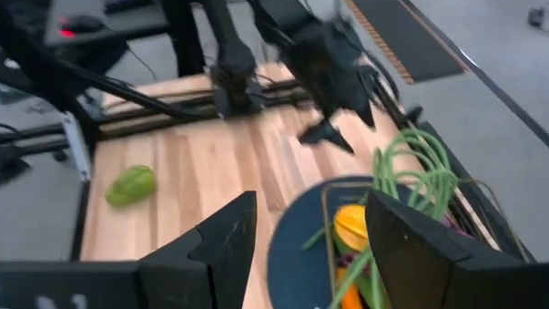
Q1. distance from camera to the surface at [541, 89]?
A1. 196.7 centimeters

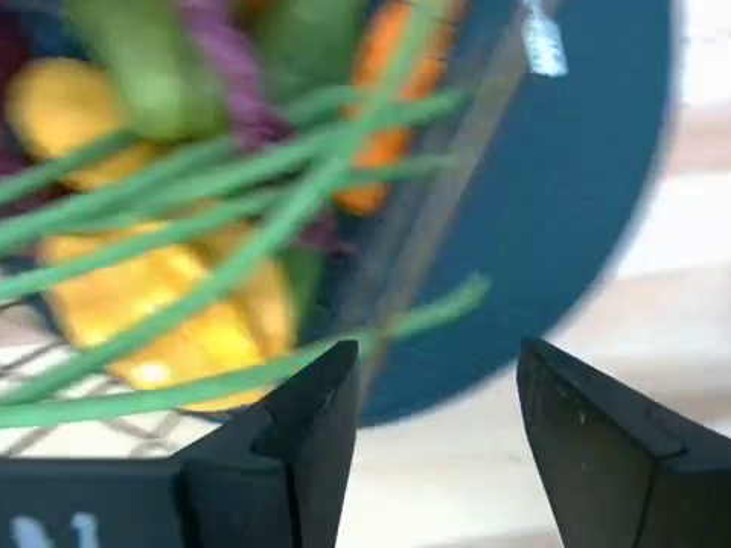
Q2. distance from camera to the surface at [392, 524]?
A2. 27.4 centimeters

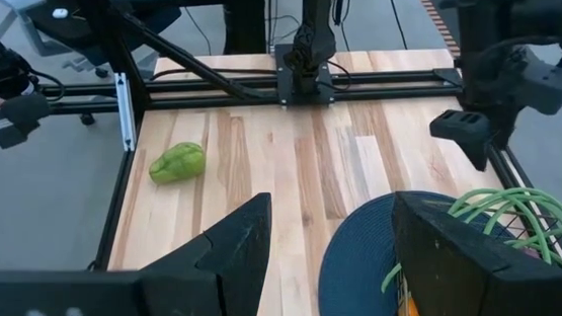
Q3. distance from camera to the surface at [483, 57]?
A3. 34.8 centimeters

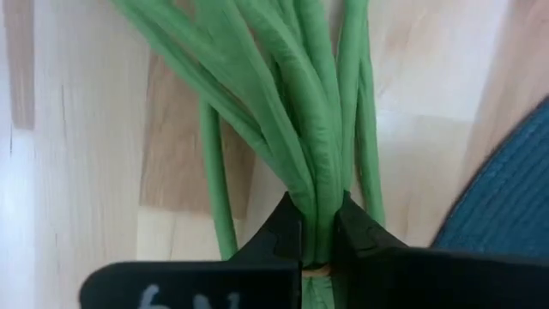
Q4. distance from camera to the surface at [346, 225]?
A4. 7.6 centimeters

